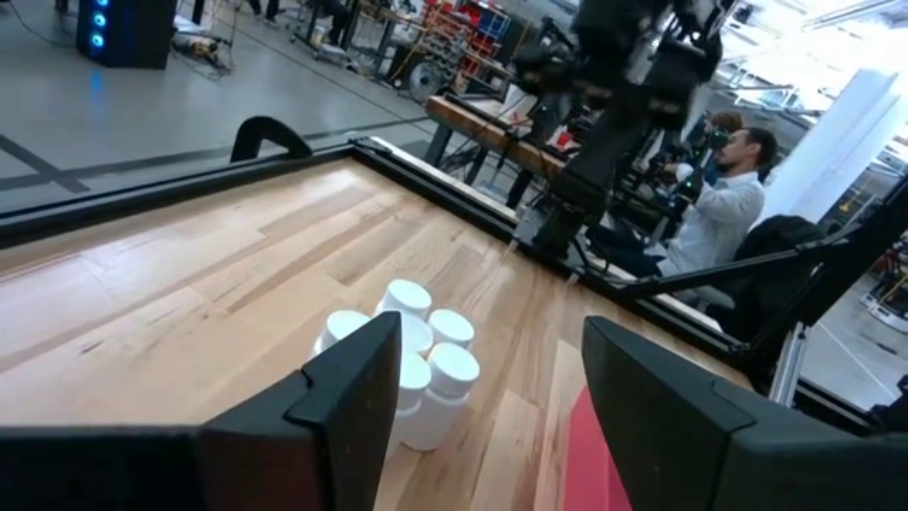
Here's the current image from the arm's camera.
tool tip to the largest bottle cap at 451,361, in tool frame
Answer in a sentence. Move 0.6 inches to the left, 4.5 inches down and 6.6 inches forward.
